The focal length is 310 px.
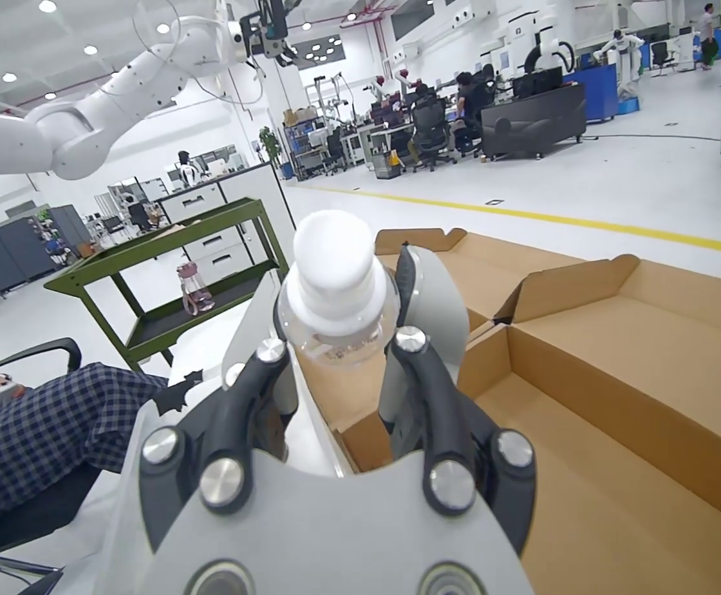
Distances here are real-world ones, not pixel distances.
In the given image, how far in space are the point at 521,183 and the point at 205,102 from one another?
19.568 feet

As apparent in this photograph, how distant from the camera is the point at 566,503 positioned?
0.249 m

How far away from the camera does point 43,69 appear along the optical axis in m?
4.199

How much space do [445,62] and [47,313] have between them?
7.725 meters

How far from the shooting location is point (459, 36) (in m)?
5.515

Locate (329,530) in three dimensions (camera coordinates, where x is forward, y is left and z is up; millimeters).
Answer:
(55, 6, -40)

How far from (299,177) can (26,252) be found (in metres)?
4.470

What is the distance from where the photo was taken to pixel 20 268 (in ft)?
12.858

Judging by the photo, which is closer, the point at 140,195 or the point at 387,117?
the point at 387,117

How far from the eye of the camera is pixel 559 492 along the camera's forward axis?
0.844 feet

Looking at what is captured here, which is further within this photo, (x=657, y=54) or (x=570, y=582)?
(x=657, y=54)

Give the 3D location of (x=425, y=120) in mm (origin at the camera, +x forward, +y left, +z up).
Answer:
(3873, -845, 2328)

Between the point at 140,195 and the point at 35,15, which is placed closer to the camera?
the point at 35,15

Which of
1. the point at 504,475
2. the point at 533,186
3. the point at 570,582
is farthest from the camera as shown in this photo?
the point at 533,186

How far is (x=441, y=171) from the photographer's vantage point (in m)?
4.014

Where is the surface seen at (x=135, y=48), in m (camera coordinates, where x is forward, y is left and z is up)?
(4.751, 4.040, 4.428)

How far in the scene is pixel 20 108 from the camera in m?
4.875

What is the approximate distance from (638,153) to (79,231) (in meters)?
7.075

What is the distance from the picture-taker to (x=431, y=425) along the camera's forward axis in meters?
0.071

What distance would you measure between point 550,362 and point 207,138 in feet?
22.994

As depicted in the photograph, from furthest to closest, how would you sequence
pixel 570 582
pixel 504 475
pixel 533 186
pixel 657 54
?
pixel 657 54, pixel 533 186, pixel 570 582, pixel 504 475

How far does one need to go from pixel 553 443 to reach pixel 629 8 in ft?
26.023

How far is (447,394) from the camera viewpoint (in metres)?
0.077
